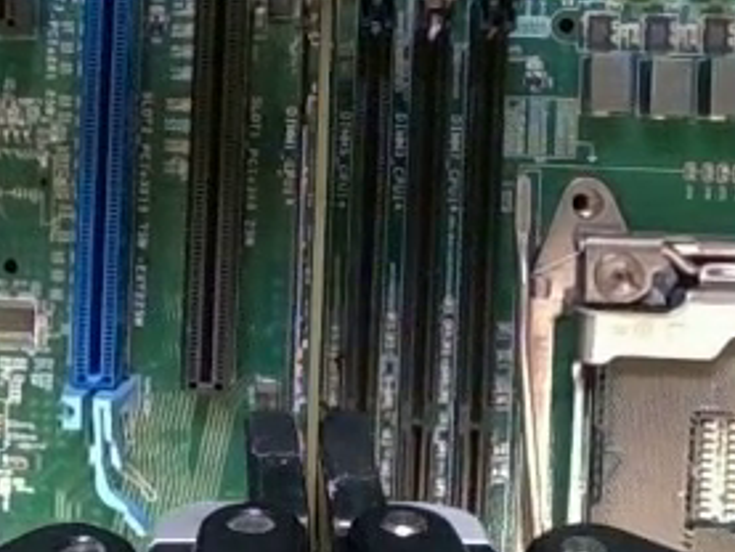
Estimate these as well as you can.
Q: What's the z-distance of the point at [396, 516] from the camera, in cm? Round it.
A: The depth at the point at [396, 516] is 12 cm.
Q: Estimate how far from the lens the point at [449, 139] is. In cm, please. Round it.
A: The depth at the point at [449, 139] is 19 cm.
Q: Estimate the distance from the camera to the point at [635, 266]. In cm, please. Round it.
A: The point at [635, 266] has a depth from the camera of 19 cm.
Q: Measure the straight-line distance from the point at [635, 266] to the point at [396, 516]. In cm, please. Round it.
A: Measured in 3D, the distance from the point at [635, 266] to the point at [396, 516] is 9 cm.
Q: distance the point at [717, 364] and the point at [553, 346]
In cm, please. Round it.
A: Going straight from the point at [717, 364] to the point at [553, 346] covers 3 cm.
